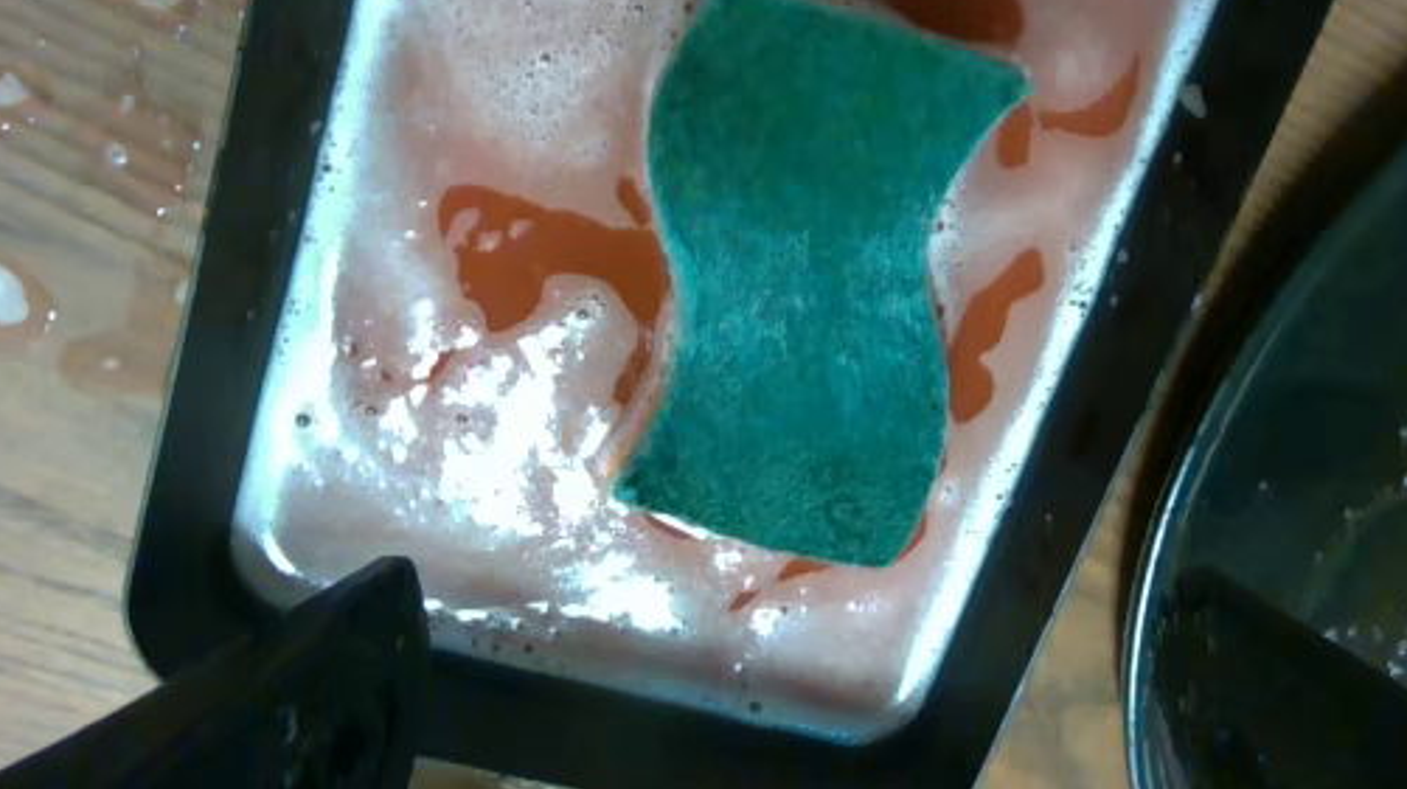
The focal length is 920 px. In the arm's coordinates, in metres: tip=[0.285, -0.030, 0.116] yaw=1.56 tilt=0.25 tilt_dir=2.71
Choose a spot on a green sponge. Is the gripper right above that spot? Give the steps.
Green sponge: pixel (801, 287)
Going straight down, the gripper lands at: (740, 353)
Gap right in the image ≈ 0.012 m
Gap up in the image ≈ 0.013 m
Image right, in the arm's axes = (cos(yaw), sin(yaw)) = (cos(1.56), sin(1.56)) = (0.011, 1.000)
Image up, in the arm's axes = (-sin(yaw), cos(yaw)) = (-1.000, 0.011)
Move = gap right × image right + gap up × image up = 0.012 × (0.011, 1.000) + 0.013 × (-1.000, 0.011) = (-0.013, 0.012) m
Target = tip + move = (0.285, -0.030) + (-0.013, 0.012) = (0.272, -0.018) m
Distance to move = √((-0.013)² + 0.012²) = 0.018 m
Lined up (within 0.02 m)? 0.018 < 0.02, so yes
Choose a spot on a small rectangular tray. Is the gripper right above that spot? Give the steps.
Small rectangular tray: pixel (220, 487)
Going straight down, the gripper lands at: (740, 353)
Gap right in the image ≈ -0.116 m
Gap up in the image ≈ -0.036 m
Image right, in the arm's axes = (cos(yaw), sin(yaw)) = (cos(1.56), sin(1.56)) = (0.011, 1.000)
Image up, in the arm's axes = (-sin(yaw), cos(yaw)) = (-1.000, 0.011)
Move = gap right × image right + gap up × image up = -0.116 × (0.011, 1.000) + (-0.036) × (-1.000, 0.011) = (0.035, -0.116) m
Target = tip + move = (0.285, -0.030) + (0.035, -0.116) = (0.320, -0.146) m
Distance to move = √(0.035² + (-0.116)²) = 0.121 m
Lined up (within 0.02 m)? 0.121 ≥ 0.02, so no
